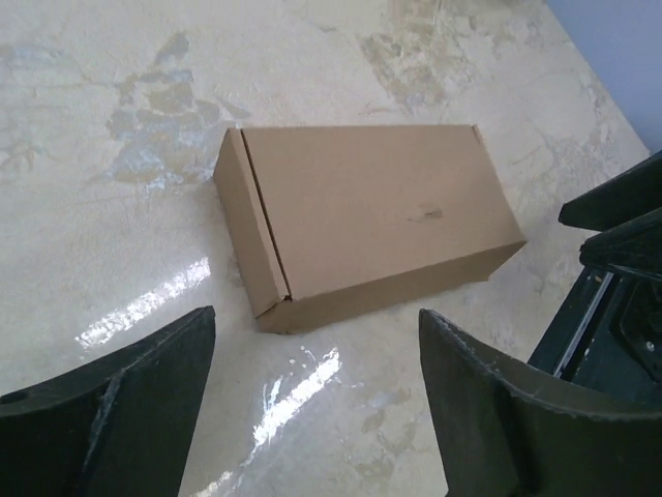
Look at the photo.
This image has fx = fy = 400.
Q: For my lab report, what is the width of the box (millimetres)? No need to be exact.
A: About 111 mm across.
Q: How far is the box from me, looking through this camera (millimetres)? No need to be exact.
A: 213 mm or so.
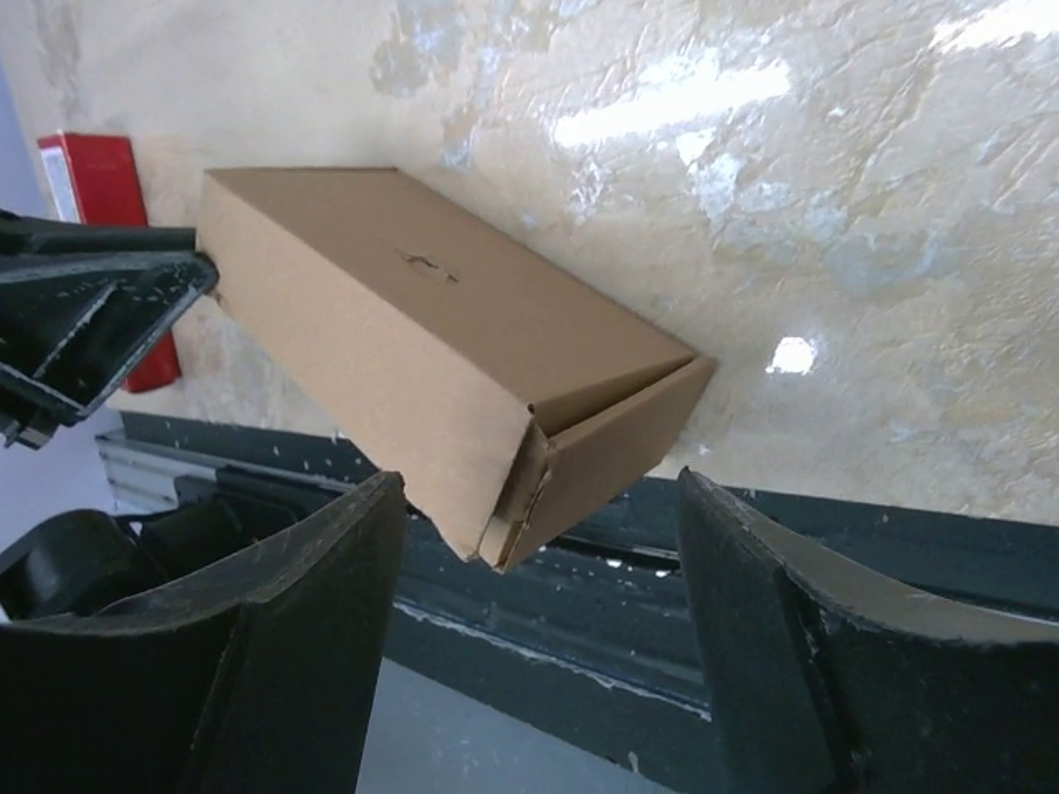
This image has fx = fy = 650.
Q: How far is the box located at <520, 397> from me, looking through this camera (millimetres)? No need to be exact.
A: 161 mm or so.
